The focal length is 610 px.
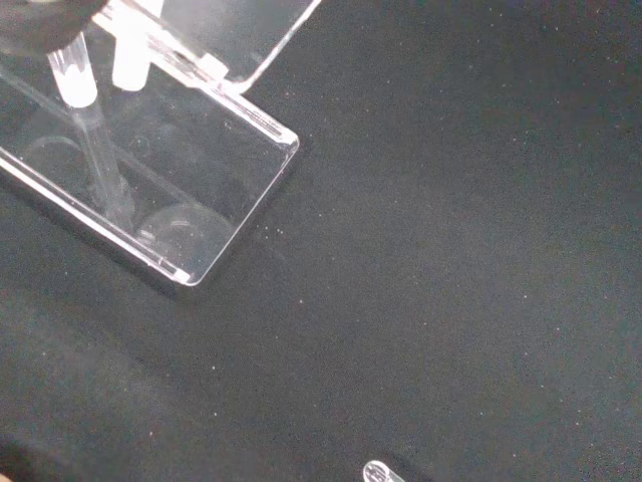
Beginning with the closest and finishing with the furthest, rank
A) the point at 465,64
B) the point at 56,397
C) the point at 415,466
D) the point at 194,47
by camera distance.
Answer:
the point at 194,47 < the point at 56,397 < the point at 415,466 < the point at 465,64

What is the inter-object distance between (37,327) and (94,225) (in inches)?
2.02

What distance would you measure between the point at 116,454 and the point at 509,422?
0.602ft

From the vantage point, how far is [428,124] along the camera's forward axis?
33.8 cm

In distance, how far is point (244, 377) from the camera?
282 millimetres

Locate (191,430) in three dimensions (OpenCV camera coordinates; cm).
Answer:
(-5.8, 8.3, 27.1)

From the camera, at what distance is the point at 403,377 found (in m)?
0.298

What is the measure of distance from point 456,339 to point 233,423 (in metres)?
0.117

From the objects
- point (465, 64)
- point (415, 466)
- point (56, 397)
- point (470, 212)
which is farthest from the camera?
point (465, 64)

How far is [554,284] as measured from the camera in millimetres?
329

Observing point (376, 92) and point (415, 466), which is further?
point (376, 92)

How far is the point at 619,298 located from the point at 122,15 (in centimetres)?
30.0

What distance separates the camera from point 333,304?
300mm

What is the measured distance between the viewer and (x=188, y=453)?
0.269 m

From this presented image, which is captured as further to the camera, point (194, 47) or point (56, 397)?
point (56, 397)

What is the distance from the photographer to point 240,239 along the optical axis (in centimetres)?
29.8

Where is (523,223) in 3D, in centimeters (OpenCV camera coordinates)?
(10.8, -1.0, 33.4)

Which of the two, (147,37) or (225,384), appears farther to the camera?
(225,384)

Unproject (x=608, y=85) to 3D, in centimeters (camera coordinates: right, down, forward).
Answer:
(17.1, -9.4, 37.1)

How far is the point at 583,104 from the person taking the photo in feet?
1.192

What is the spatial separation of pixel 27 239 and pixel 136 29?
0.183m

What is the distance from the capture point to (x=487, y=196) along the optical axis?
33.4 centimetres

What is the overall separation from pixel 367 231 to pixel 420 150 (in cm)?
5.7
